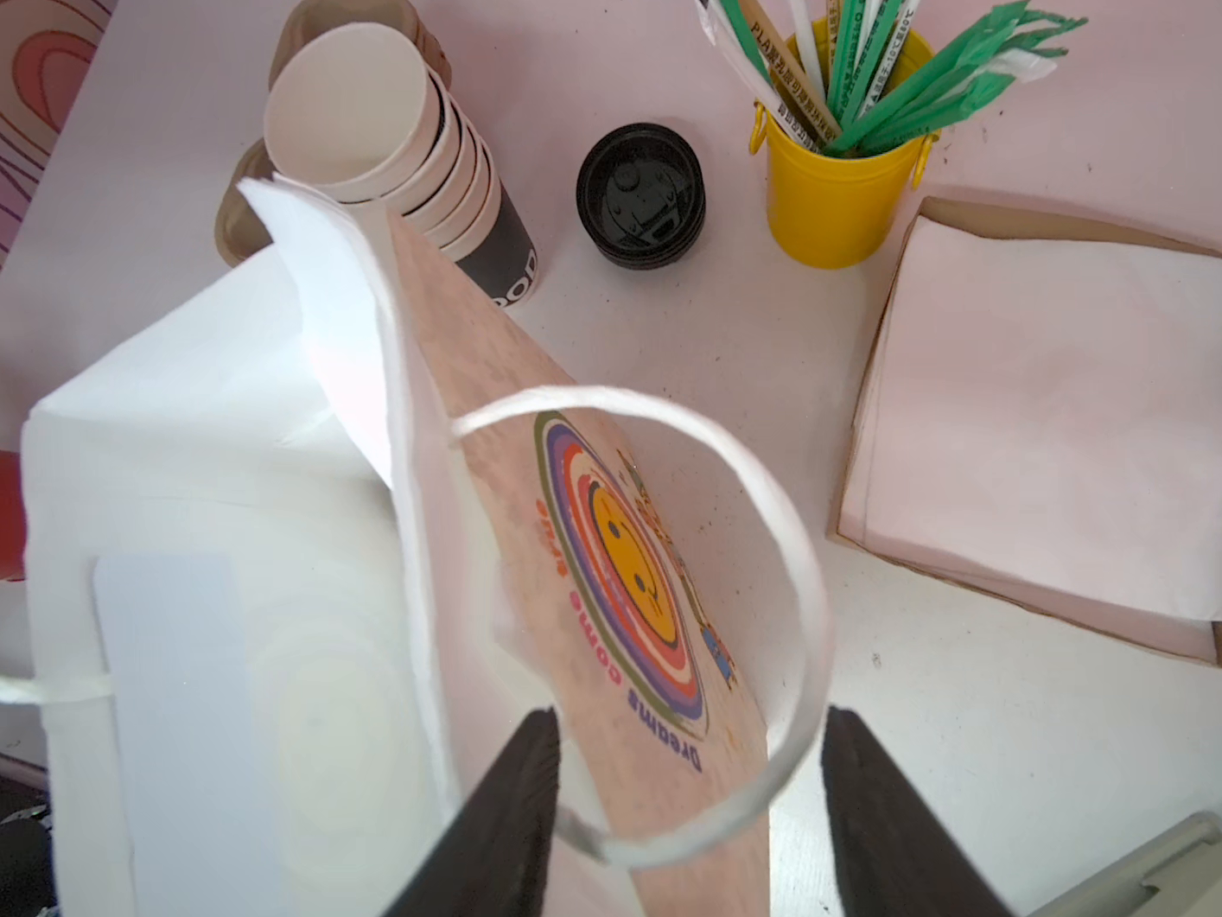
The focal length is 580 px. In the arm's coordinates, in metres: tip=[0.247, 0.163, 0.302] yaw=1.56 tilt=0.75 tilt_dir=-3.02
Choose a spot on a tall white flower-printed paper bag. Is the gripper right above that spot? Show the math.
Tall white flower-printed paper bag: at (245, 480)
Where the gripper would land: (746, 633)
Error right in the image ~ -0.166 m
Error up in the image ~ 0.057 m
Image right, in the arm's axes = (cos(yaw), sin(yaw)) = (cos(1.56), sin(1.56)) = (0.011, 1.000)
Image up, in the arm's axes = (-sin(yaw), cos(yaw)) = (-1.000, 0.011)
Move = error right * image right + error up * image up = -0.166 * (0.011, 1.000) + 0.057 * (-1.000, 0.011) = (-0.059, -0.165) m
Goal = tip + move = (0.247, 0.163) + (-0.059, -0.165) = (0.188, -0.002) m
Distance to move = sqrt((-0.059)**2 + (-0.165)**2) = 0.175 m
Lined up (within 0.02 m)? 0.175 >= 0.02, so no
